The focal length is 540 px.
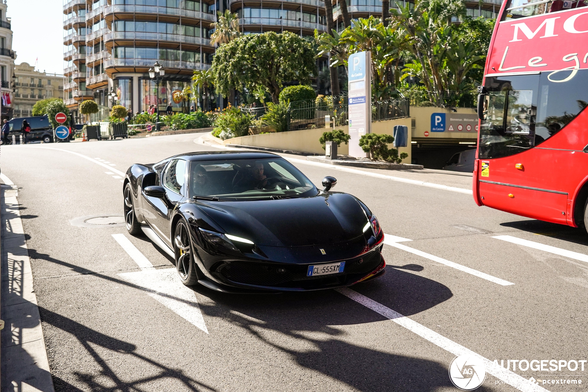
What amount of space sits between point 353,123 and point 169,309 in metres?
18.0

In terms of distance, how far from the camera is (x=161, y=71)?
5903 cm

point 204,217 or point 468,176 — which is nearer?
point 204,217

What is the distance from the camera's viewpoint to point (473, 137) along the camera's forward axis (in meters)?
29.8

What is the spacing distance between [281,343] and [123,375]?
3.61 ft

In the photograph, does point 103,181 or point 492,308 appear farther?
point 103,181

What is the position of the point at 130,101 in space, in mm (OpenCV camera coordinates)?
(-19100, -11100, 63094)

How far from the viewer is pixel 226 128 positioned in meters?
29.7

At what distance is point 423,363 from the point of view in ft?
11.6

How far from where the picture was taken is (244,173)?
228 inches

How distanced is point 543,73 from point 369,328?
220 inches

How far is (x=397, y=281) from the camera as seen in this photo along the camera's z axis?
17.7ft

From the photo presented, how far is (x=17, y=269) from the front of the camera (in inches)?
233

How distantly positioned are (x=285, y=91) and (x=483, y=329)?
26.3 metres

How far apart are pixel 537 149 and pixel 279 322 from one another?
5.39m

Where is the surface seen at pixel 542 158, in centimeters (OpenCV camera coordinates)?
(358, -55, 777)

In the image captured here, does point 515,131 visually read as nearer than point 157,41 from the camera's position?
Yes

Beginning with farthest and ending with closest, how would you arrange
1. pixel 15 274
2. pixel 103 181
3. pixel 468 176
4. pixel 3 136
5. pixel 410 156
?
pixel 3 136
pixel 410 156
pixel 468 176
pixel 103 181
pixel 15 274

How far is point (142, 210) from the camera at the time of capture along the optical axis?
22.7ft

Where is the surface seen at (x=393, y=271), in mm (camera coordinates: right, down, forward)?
(1061, 808, 5742)

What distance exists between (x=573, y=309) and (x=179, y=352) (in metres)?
3.29

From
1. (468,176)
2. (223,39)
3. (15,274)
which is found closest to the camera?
(15,274)

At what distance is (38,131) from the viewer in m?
39.1
